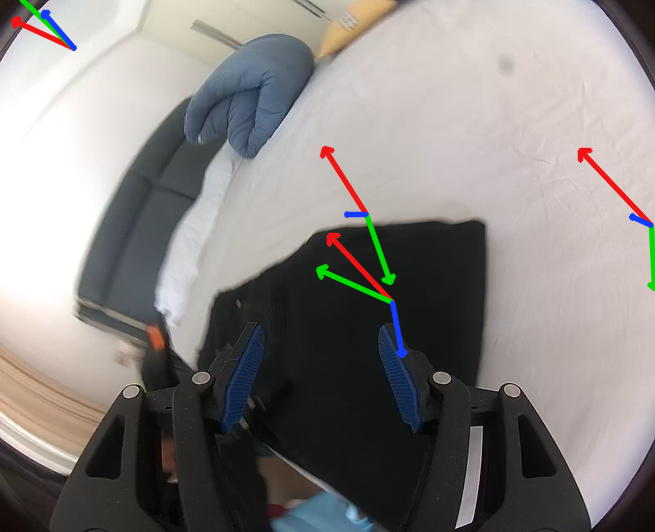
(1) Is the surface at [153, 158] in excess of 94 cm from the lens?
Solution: yes
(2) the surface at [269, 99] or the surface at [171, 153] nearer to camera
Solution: the surface at [269, 99]
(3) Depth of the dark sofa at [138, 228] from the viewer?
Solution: approximately 138.5 cm
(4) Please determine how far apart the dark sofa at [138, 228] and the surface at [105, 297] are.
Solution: approximately 51.8 cm
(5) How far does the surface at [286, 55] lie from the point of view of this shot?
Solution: approximately 89.0 cm
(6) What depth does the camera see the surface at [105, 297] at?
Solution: approximately 115.8 cm
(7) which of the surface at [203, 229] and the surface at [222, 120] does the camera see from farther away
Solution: the surface at [203, 229]
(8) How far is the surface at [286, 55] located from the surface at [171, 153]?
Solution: approximately 122.0 cm
